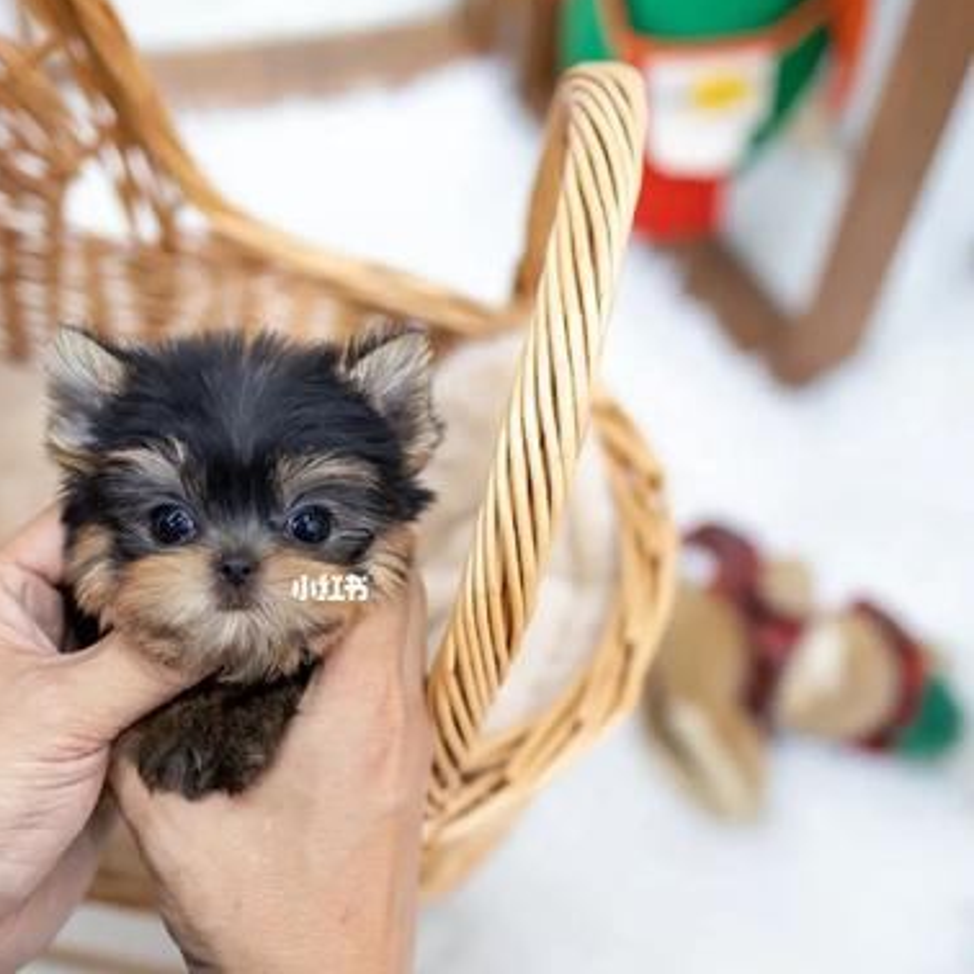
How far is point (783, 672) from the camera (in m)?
0.620
